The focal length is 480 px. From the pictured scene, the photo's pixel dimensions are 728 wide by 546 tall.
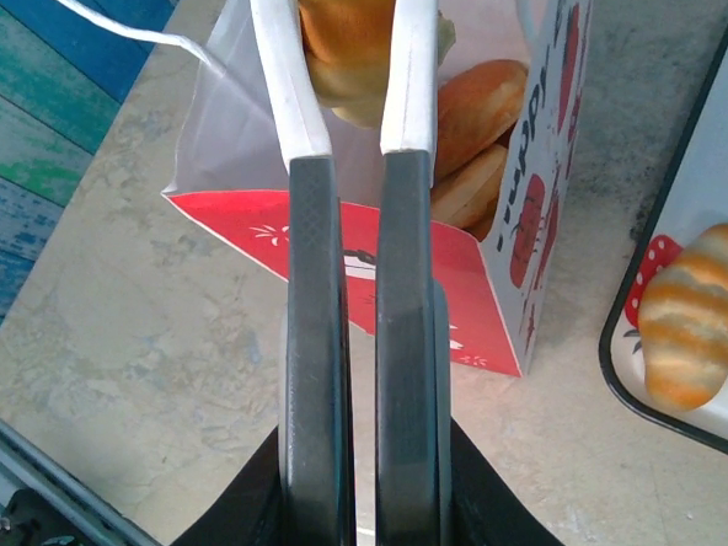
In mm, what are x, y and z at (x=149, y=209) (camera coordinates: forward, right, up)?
(528, -237, 70)

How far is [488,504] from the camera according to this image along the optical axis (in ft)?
0.211

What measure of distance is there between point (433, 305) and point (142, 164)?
563mm

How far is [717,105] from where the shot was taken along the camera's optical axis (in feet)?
1.205

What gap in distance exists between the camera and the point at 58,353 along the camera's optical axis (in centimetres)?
51.0

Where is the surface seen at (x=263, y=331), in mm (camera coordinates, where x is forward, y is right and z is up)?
(439, -91, -53)

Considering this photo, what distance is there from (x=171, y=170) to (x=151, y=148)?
48mm

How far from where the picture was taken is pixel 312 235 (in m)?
0.080

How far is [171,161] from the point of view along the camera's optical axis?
539mm

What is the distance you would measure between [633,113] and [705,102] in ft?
0.155

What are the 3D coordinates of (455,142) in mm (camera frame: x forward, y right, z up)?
(329, 62, 89)

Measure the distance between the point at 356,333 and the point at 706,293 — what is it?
0.250 meters

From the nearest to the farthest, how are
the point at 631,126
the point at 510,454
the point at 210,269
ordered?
1. the point at 510,454
2. the point at 631,126
3. the point at 210,269

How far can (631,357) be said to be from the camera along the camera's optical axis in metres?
0.335

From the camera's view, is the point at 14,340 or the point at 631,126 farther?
the point at 14,340

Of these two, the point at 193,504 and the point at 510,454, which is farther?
the point at 193,504

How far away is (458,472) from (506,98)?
29.8cm

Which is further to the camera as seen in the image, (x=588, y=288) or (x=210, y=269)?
(x=210, y=269)

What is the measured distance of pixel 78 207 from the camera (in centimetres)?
56.7

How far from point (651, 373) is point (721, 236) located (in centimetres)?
10.3

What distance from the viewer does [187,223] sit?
506 millimetres

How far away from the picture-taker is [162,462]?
43.3 centimetres

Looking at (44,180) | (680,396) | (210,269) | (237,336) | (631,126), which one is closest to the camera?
(680,396)
